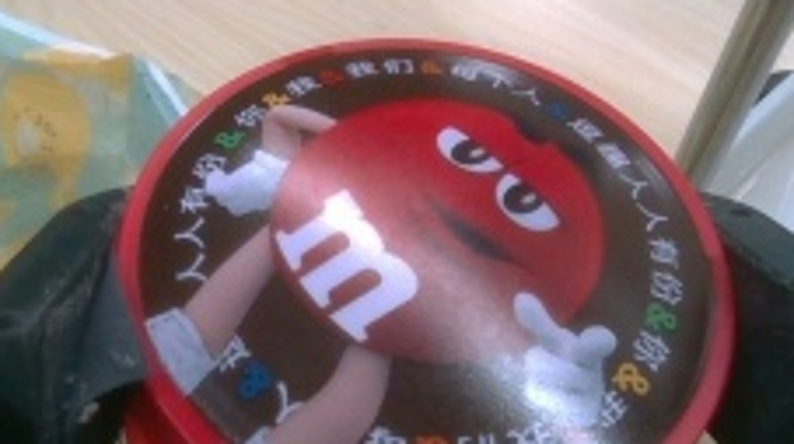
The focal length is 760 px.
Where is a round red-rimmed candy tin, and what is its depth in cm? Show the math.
Pixel: (421, 256)
Edge pixels: (138, 316), (729, 316)
Apparent span = 729 − 138 = 591 px
Physical span ≈ 6.0 cm
Distance = focal length × physical span / apparent span = 760 × 6.0 / 591 = 7.7 cm
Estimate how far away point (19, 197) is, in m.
0.287
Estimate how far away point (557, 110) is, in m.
0.094
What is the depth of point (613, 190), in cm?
8.7
